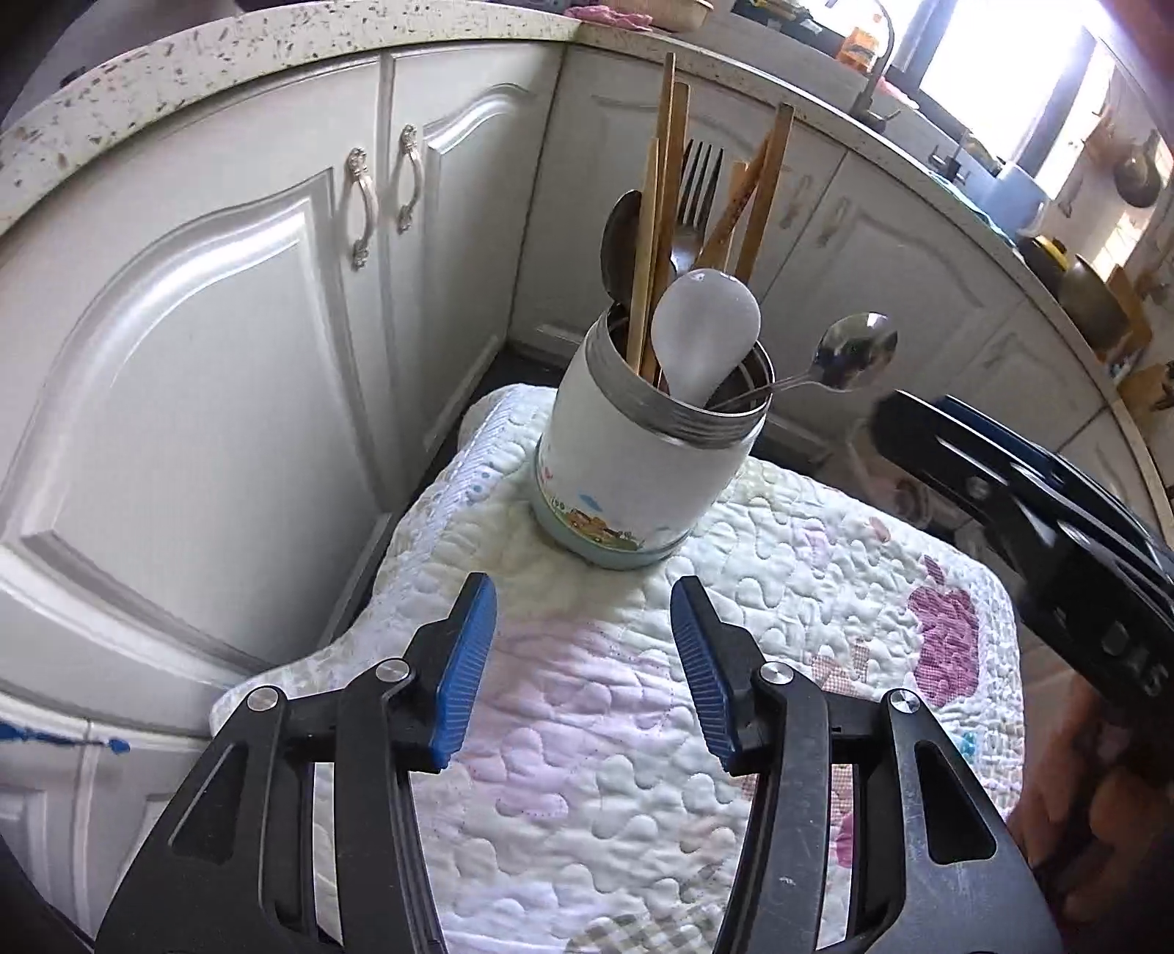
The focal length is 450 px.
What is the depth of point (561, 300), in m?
0.867
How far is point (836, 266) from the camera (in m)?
0.627
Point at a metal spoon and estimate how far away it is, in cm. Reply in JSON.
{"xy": [858, 346], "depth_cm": 14.7}
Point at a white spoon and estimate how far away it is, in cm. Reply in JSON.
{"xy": [706, 319], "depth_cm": 17.9}
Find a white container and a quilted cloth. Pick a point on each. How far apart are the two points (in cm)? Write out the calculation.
White container: pixel (629, 465), depth ≈ 18.6 cm
Quilted cloth: pixel (585, 820), depth ≈ 17.7 cm
Gap across the image ≈ 17.4 cm
Depth gap = 18.6 - 17.7 = 0.9 cm
Distance = √(gap across the image² + depth gap²) = √(17.4² + 0.9²) = 17.4 cm
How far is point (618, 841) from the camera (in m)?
0.173
